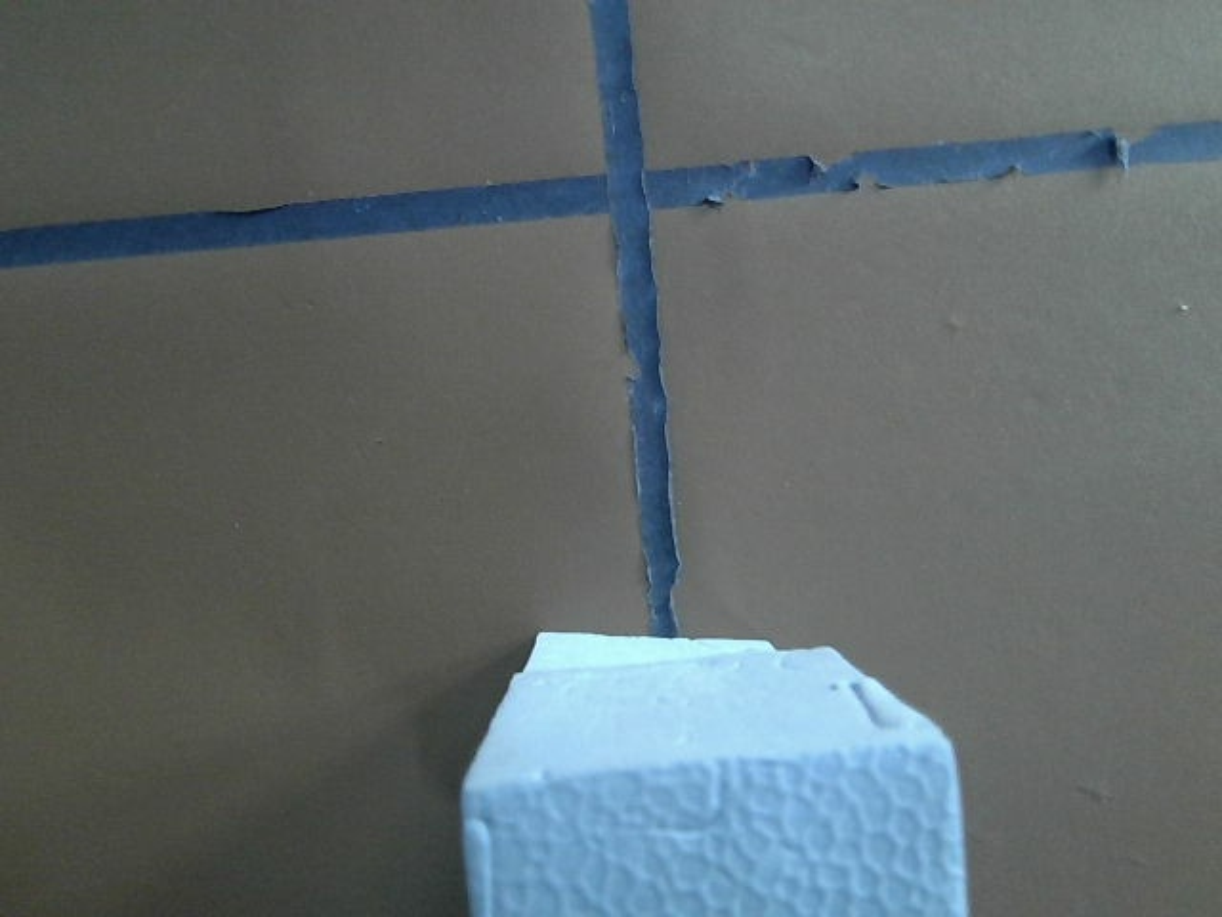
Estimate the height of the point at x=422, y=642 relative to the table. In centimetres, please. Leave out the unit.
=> 0.0
